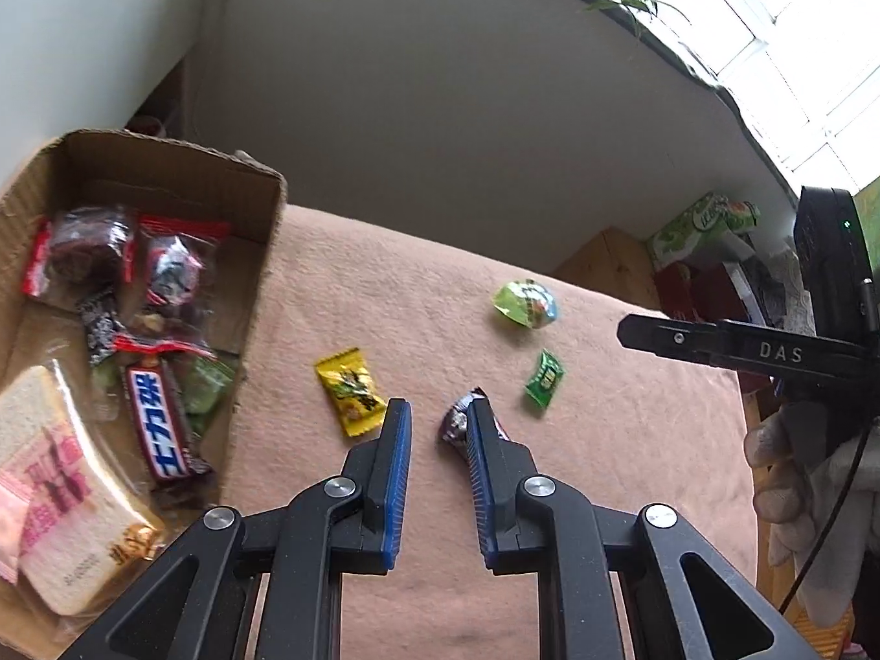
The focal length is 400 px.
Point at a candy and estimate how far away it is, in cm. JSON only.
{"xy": [347, 379], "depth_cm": 21.8}
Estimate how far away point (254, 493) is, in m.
0.17
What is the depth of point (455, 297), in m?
0.28
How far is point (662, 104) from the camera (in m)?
0.58
